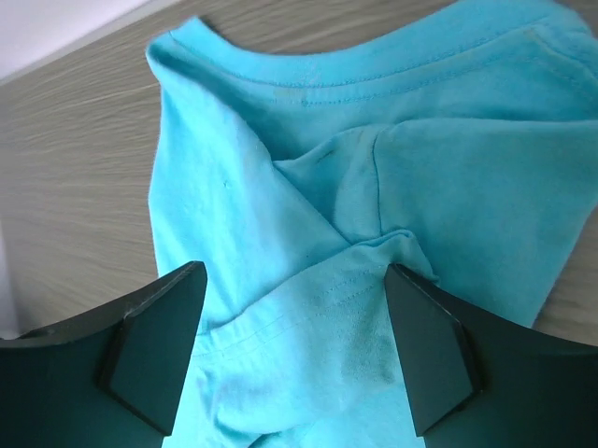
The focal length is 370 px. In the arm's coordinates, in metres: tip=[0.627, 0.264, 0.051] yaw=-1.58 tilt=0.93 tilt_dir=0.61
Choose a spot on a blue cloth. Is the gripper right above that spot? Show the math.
Blue cloth: pixel (431, 148)
Spot straight below the gripper: (308, 262)
Offset right in the image ≈ 0.048 m
Offset up in the image ≈ 0.047 m
Image right, in the arm's axes = (cos(yaw), sin(yaw)) = (cos(-1.58), sin(-1.58)) = (-0.009, -1.000)
Image up, in the arm's axes = (-sin(yaw), cos(yaw)) = (1.000, -0.009)
Move = offset right × image right + offset up × image up = 0.048 × (-0.009, -1.000) + 0.047 × (1.000, -0.009) = (0.047, -0.048) m
Target = tip + move = (0.627, 0.264) + (0.047, -0.048) = (0.674, 0.216) m
Distance to move = √(0.047² + (-0.048)²) = 0.067 m
Lined up (within 0.02 m)? 0.067 ≥ 0.02, so no
